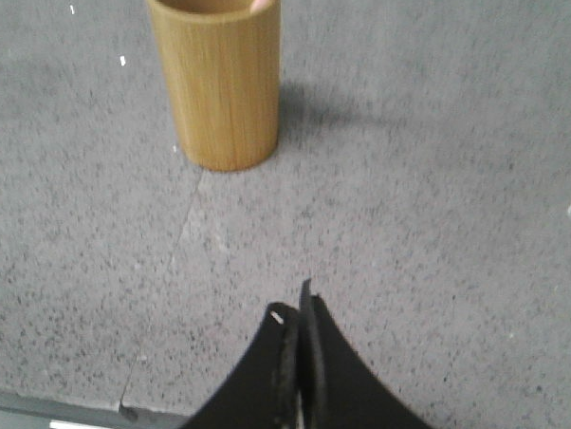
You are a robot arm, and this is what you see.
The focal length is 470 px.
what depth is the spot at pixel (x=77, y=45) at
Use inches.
17.8 inches
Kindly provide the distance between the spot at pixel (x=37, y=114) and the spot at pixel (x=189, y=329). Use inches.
9.4 inches
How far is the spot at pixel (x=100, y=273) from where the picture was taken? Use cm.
30.9 centimetres
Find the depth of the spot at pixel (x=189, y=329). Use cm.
28.7 centimetres
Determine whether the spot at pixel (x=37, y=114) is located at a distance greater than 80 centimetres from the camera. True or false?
False
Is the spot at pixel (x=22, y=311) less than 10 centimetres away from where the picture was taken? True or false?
False
